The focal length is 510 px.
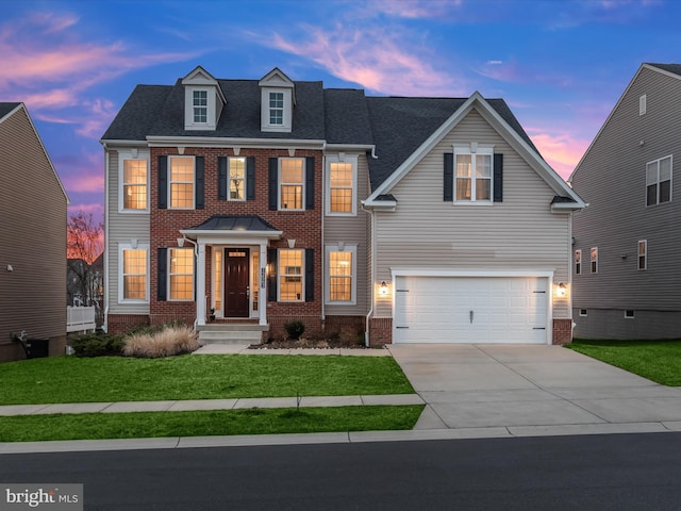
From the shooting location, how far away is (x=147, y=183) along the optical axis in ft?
63.6

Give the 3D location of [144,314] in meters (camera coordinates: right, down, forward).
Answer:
(-7.34, 2.21, 19.23)

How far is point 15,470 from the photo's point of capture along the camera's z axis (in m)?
6.52

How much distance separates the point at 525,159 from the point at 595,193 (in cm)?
1282

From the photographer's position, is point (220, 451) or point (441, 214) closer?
point (220, 451)

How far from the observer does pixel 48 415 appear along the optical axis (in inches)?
360

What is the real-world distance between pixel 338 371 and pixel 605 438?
20.7 ft

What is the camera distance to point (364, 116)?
2120 centimetres

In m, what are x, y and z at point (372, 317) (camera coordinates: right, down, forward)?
(1.06, 2.04, 16.88)

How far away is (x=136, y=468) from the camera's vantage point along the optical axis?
21.3ft

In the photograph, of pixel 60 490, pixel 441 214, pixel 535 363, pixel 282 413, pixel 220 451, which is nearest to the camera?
pixel 60 490

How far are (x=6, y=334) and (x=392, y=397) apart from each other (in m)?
17.8

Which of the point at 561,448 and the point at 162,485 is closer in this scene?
the point at 162,485

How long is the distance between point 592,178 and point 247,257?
776 inches

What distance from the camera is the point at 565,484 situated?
5844mm

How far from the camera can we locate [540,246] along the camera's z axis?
17297 millimetres

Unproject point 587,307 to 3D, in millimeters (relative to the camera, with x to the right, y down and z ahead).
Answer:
(13553, 2827, 28172)

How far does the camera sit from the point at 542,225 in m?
17.3

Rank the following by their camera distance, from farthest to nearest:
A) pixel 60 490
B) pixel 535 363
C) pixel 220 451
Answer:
pixel 535 363
pixel 220 451
pixel 60 490

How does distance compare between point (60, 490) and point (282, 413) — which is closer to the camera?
point (60, 490)

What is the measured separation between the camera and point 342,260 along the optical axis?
19672 mm

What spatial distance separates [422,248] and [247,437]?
1069 cm

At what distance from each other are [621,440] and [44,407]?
10.1 meters
